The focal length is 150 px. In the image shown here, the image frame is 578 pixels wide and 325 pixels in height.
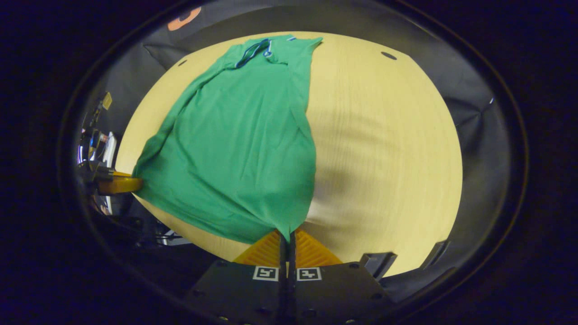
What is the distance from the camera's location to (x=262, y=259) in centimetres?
8.3

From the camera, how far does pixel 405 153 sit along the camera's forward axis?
0.524ft

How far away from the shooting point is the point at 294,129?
0.606 ft

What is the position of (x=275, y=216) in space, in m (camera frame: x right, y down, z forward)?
(-0.016, 0.063, 0.152)

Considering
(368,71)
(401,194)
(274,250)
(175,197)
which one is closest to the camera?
(274,250)

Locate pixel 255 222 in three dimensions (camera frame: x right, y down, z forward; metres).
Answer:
(-0.042, 0.079, 0.164)

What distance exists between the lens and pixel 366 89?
193 millimetres

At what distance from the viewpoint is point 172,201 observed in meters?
0.179

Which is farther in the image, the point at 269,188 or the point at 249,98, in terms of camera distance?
the point at 249,98

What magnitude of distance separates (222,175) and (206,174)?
0.098 feet

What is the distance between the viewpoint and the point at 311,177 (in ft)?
0.553

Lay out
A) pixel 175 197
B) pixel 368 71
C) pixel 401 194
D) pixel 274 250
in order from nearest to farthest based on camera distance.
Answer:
pixel 274 250
pixel 401 194
pixel 175 197
pixel 368 71

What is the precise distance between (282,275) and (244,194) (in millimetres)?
123

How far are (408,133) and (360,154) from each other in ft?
0.350

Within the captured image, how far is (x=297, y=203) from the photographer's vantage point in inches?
6.31

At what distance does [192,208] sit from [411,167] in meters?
0.331

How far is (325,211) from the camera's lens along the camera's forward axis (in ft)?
0.520

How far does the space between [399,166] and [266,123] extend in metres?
0.197

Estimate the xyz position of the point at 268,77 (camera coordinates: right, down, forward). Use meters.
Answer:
(-0.040, -0.185, 0.217)

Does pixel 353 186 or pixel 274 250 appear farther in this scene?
pixel 353 186

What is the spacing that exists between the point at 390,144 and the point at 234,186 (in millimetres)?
223

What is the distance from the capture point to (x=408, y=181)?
150 millimetres

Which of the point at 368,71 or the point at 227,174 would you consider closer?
the point at 227,174
